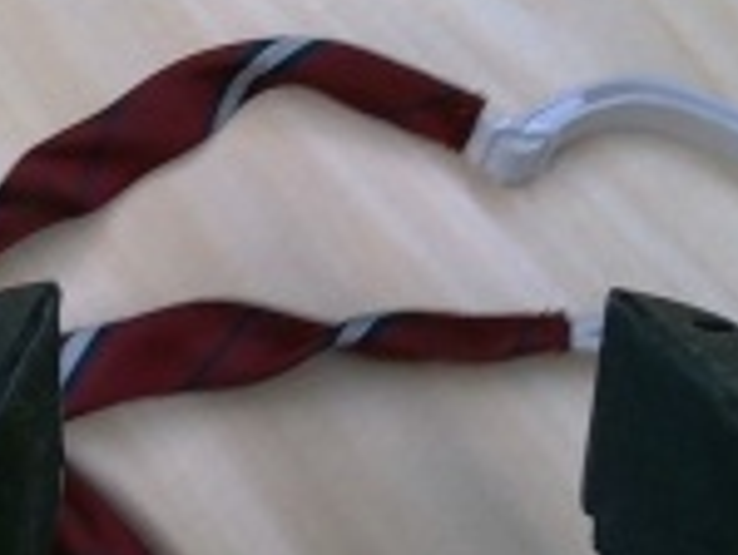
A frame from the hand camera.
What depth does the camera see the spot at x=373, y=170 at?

Around 18.9 cm.

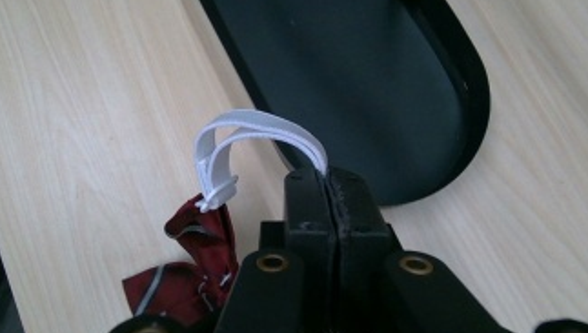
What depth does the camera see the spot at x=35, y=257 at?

Around 27.5 cm.

